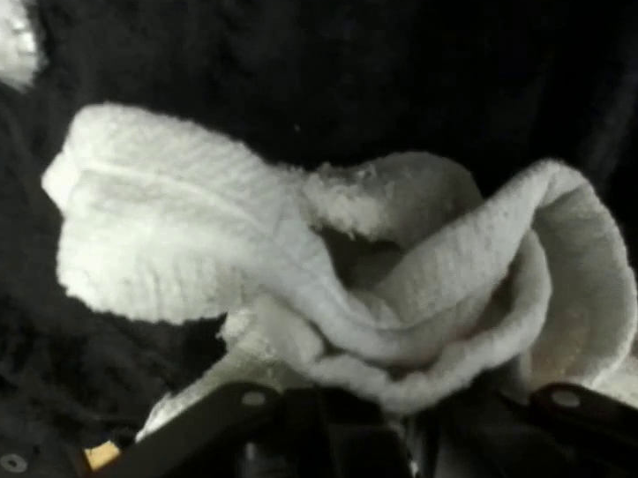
Distance of the grey-white cloth @ column 439, row 285 from the lens? Answer: It's roughly 12.5 centimeters from the lens.
Can you tell if the black table @ column 245, row 25 is more than 25 centimeters away from the camera? Answer: Nope.
the depth at the spot at pixel column 184, row 82? Answer: I'd say 14.7 centimeters.
Which is the closer of the two, the spot at pixel column 393, row 298 or the spot at pixel column 282, row 108? Answer: It looks like the spot at pixel column 393, row 298 is nearer.
What's the distance to the spot at pixel column 59, row 476 from the camera position? Answer: About 21.0 centimeters from the camera.
